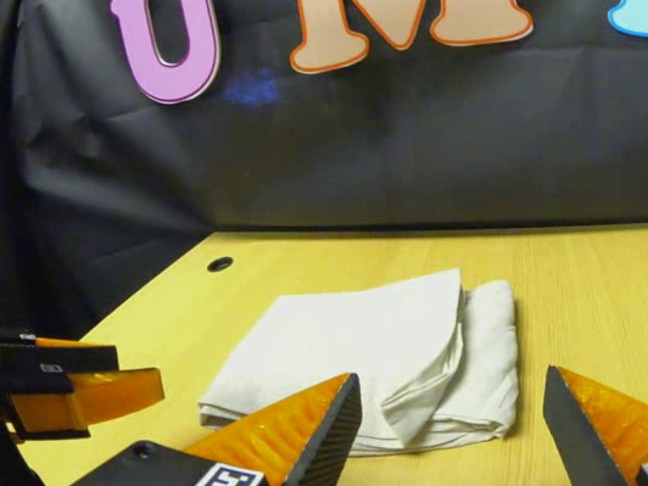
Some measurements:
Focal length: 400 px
Question: I need to know which is nearer the camera, the spot at <353, 174> or the spot at <344, 20>. Answer in a sentence.
Answer: For the spot at <353, 174> versus the spot at <344, 20>, closer to the camera is the spot at <344, 20>.

Question: Between the spot at <384, 5> and the spot at <274, 481>, which is further from where the shot was taken? Answer in a sentence.
Answer: Given the spot at <274, 481> and the spot at <384, 5>, the farther one from the lens is the spot at <384, 5>.

Question: Depth of the spot at <383, 261> minus depth of the spot at <631, 32>? Answer in a sentence.
Answer: Subtracting the depth of the spot at <631, 32> from that of the spot at <383, 261> gives 291 mm.

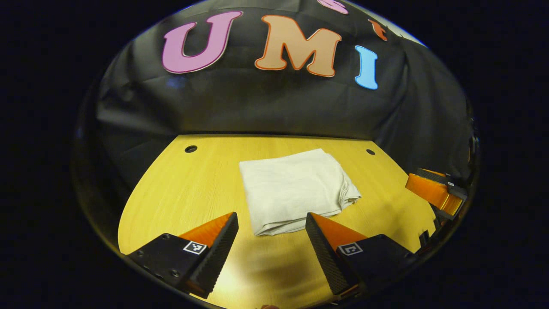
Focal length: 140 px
Question: I need to know which is nearer the camera, the black booth wall at <257, 107> or the yellow wooden table at <188, 193>. Answer in a sentence.
Answer: For the black booth wall at <257, 107> versus the yellow wooden table at <188, 193>, closer to the camera is the yellow wooden table.

Question: Between the spot at <223, 175> and the spot at <233, 133>, which is further from where the shot was taken? Answer in a sentence.
Answer: Given the spot at <233, 133> and the spot at <223, 175>, the farther one from the lens is the spot at <233, 133>.

